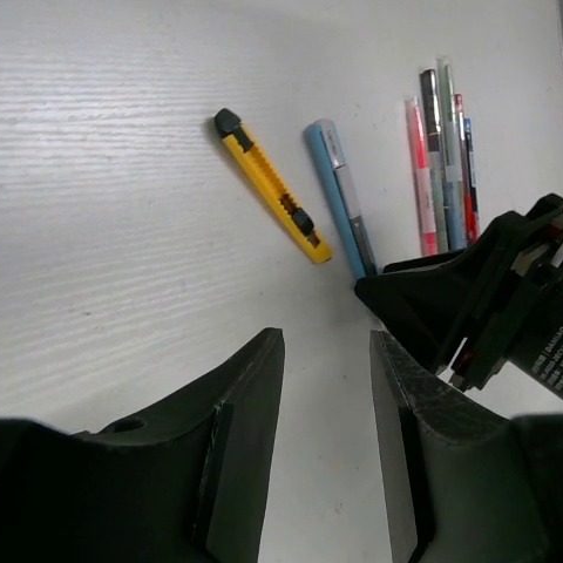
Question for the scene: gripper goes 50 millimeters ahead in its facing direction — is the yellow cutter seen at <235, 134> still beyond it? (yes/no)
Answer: Yes.
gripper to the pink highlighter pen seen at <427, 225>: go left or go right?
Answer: right
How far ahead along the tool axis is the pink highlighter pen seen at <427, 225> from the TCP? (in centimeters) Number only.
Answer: 17.4
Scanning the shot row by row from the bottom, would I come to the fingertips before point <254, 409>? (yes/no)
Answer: No.
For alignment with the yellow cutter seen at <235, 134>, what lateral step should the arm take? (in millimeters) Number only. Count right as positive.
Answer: -48
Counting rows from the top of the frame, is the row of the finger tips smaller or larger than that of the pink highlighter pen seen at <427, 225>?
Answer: Larger.
